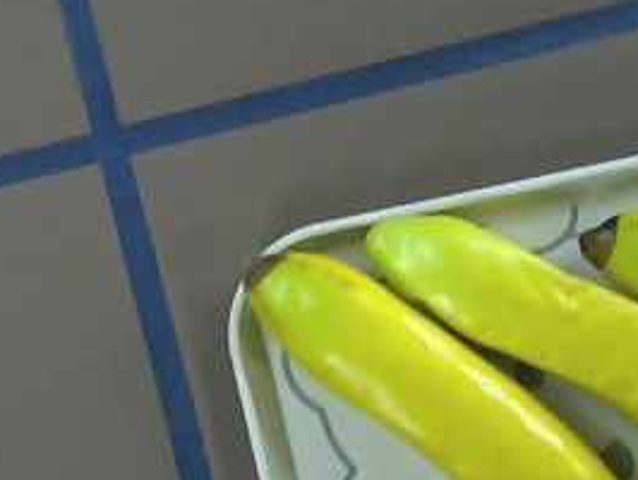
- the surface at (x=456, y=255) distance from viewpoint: 33 centimetres.
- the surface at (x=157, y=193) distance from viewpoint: 35 centimetres.
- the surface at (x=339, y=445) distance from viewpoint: 36 centimetres.
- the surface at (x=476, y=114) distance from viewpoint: 36 centimetres.
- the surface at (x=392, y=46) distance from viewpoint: 35 centimetres.
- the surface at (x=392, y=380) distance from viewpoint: 33 centimetres.
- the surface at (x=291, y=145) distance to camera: 35 centimetres.
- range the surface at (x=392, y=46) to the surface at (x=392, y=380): 10 centimetres.
